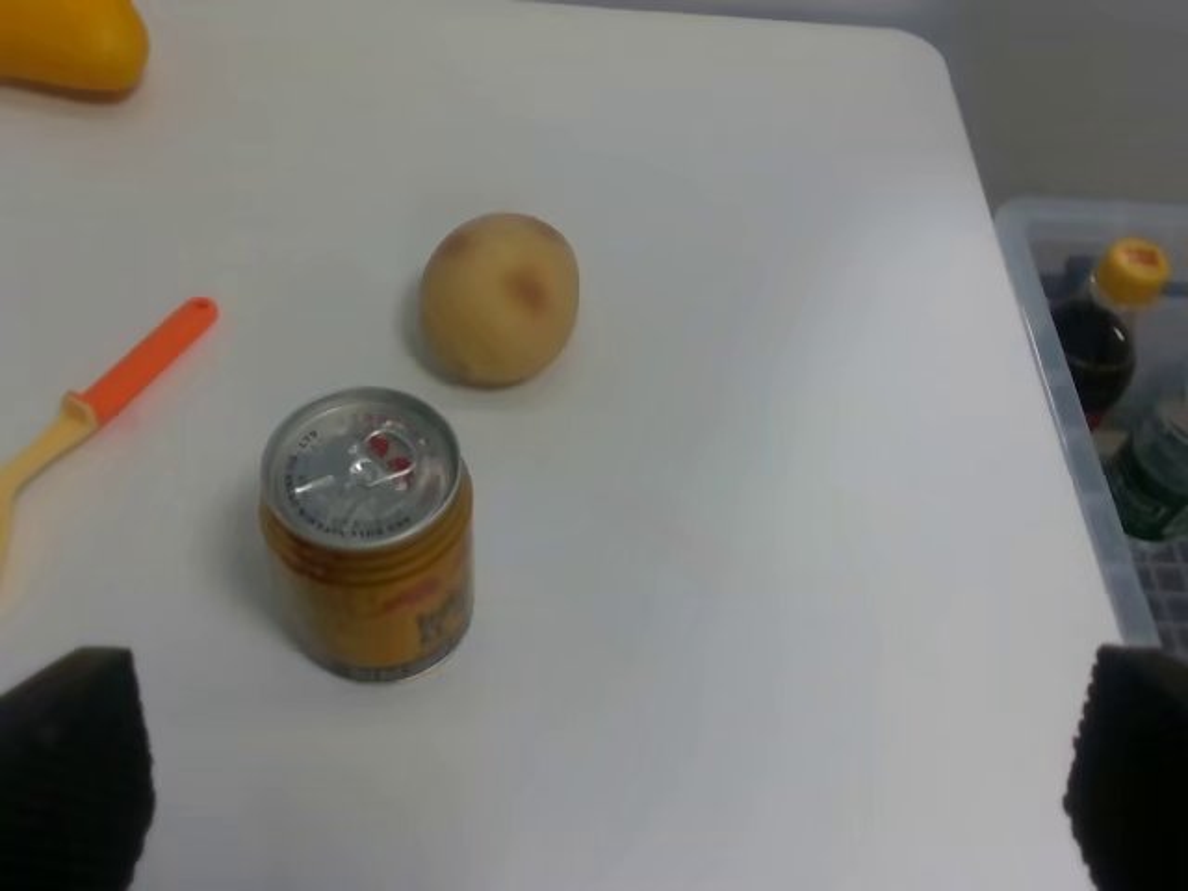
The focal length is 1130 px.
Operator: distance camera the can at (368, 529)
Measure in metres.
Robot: 0.331 metres.
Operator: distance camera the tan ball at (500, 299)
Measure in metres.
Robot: 0.446 metres.
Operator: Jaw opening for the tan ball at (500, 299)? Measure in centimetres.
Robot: 6.5 centimetres.
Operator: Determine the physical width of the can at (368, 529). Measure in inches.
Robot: 2.5 inches.
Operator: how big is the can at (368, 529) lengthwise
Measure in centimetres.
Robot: 10.0 centimetres.
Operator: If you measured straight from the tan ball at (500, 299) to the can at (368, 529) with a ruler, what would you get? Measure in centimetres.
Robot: 14.4 centimetres.
